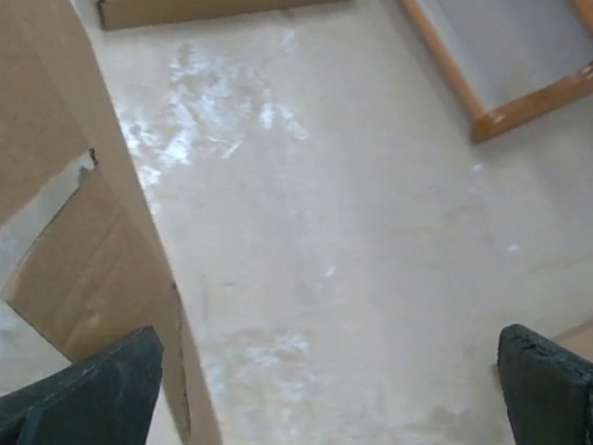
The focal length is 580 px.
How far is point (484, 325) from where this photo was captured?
1.385 feet

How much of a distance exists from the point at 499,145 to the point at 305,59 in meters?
0.174

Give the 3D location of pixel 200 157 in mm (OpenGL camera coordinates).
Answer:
(-68, 46, -426)

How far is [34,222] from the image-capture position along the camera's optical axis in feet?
1.271

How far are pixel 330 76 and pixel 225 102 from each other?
8.9cm

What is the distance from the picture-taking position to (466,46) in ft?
1.683

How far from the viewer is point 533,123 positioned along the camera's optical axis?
1.639 ft

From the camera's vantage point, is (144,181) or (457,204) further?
(457,204)

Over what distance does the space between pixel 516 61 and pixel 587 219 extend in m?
0.154

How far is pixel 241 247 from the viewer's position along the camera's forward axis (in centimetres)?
40.8

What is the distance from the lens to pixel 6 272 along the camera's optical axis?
14.64 inches

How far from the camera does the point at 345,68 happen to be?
0.480 metres

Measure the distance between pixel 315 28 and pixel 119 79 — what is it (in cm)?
16.2

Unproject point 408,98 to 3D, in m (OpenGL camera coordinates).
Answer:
(0.092, 0.101, -0.482)

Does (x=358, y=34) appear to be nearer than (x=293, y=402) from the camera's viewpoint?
No

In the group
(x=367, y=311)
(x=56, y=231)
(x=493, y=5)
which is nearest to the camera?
(x=56, y=231)

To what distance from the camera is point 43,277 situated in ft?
0.463

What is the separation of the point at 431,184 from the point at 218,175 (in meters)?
0.165

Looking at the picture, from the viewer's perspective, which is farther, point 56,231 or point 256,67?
point 256,67

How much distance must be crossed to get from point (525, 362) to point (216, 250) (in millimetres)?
299

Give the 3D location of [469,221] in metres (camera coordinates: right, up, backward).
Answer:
(0.136, 0.001, -0.452)

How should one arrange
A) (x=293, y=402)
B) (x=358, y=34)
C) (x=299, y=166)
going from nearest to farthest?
(x=293, y=402)
(x=299, y=166)
(x=358, y=34)

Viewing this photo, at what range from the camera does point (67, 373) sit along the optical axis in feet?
0.374
